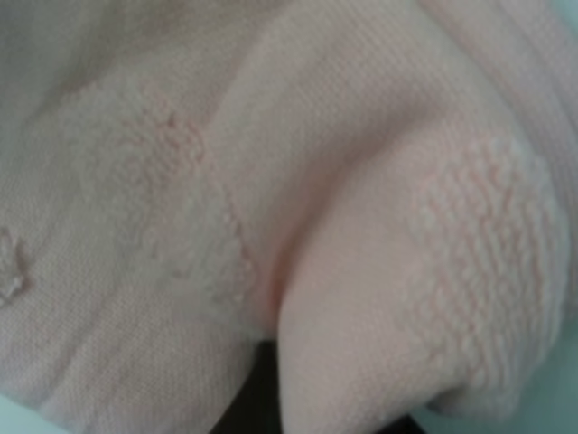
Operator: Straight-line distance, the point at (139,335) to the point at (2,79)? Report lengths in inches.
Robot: Roughly 2.1 inches.
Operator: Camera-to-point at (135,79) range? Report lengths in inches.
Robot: Roughly 3.8 inches.
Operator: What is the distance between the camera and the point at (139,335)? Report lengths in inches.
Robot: Roughly 4.2 inches.
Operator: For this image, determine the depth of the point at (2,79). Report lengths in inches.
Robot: Roughly 3.9 inches.
